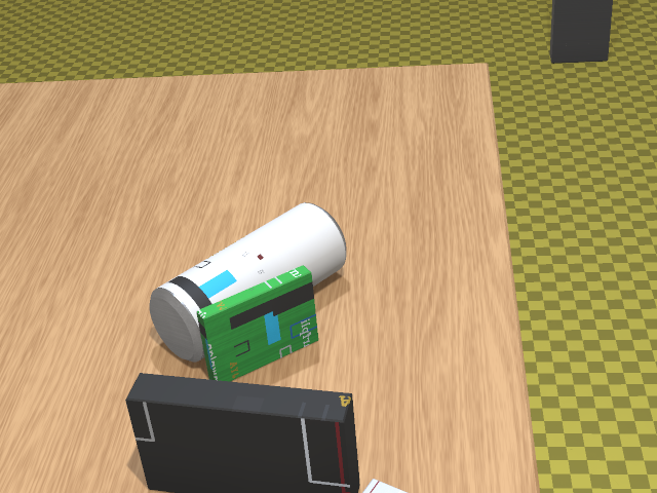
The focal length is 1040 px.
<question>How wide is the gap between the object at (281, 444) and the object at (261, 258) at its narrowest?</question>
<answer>7 cm</answer>
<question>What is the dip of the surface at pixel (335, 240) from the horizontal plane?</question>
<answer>65 degrees</answer>
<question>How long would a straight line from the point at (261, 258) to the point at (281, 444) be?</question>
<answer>17 cm</answer>
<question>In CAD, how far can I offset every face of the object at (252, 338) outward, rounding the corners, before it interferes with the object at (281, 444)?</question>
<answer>6 cm</answer>
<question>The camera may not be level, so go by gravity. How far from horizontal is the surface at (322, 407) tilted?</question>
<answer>0 degrees</answer>
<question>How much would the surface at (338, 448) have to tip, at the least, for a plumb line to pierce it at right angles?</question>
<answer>90 degrees</answer>
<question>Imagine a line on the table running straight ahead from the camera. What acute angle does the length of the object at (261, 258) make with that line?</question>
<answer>49 degrees</answer>
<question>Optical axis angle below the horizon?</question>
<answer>35 degrees</answer>
